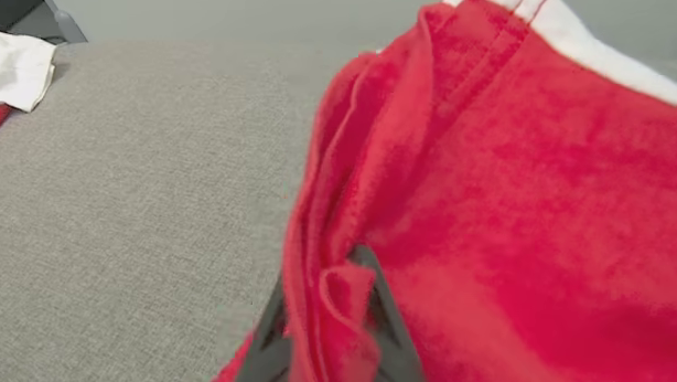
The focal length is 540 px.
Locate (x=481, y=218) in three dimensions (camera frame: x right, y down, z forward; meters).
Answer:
(0.033, 0.006, 0.126)

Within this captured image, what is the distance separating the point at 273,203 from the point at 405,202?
131 mm

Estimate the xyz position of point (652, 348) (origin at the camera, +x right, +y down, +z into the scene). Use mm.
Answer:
(65, 33, 113)

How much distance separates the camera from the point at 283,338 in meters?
0.079

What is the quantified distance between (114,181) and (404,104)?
22.5cm

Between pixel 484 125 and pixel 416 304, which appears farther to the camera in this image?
pixel 484 125

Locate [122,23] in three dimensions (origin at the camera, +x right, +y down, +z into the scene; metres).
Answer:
(-0.356, -0.274, 0.894)

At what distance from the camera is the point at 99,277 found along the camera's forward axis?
0.241 m

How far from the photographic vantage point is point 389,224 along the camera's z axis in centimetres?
12.2

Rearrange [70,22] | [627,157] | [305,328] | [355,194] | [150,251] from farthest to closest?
1. [70,22]
2. [150,251]
3. [627,157]
4. [355,194]
5. [305,328]

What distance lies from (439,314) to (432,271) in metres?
0.011

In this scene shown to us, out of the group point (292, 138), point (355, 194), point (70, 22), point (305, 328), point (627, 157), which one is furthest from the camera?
point (70, 22)

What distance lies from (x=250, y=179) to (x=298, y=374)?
199 mm

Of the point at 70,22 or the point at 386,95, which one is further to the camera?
the point at 70,22

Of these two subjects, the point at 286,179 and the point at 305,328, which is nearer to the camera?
the point at 305,328

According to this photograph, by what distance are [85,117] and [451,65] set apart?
309 mm

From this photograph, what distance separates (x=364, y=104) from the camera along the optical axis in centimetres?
11.6

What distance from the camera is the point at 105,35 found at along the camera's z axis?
93.8cm

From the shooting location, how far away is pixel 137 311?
22.0 centimetres

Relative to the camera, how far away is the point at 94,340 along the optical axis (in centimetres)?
21.4

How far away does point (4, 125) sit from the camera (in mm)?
395

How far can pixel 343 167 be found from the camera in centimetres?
11.0

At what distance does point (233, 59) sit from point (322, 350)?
0.334m
